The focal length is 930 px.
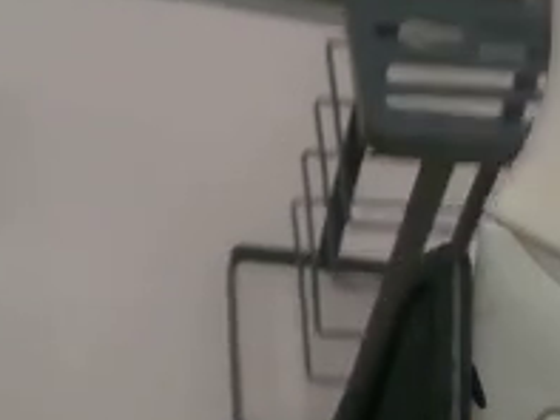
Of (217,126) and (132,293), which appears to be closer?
(132,293)

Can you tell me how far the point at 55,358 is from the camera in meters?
0.482

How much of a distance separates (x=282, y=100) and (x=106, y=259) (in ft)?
0.644

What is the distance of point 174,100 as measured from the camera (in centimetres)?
63.9

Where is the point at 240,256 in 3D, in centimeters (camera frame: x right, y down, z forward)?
(-2.0, 2.7, 55.3)

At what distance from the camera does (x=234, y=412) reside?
0.475 m

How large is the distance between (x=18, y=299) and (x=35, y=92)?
6.32 inches

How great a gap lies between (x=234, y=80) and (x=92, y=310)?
0.739 ft

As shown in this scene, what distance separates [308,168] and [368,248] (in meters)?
0.074

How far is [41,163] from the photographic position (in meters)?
0.573

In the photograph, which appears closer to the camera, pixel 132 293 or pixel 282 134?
pixel 132 293

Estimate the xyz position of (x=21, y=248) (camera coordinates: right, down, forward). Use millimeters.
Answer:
(-130, 22, 526)

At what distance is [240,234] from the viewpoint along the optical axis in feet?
1.870

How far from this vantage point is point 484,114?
34.6 cm

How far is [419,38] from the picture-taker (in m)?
0.369

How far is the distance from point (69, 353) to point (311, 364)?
0.121 m

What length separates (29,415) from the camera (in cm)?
45.8

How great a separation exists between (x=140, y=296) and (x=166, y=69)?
19.8cm

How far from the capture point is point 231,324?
1.689 ft

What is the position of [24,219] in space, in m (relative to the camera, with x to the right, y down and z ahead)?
(-0.132, 0.007, 0.541)
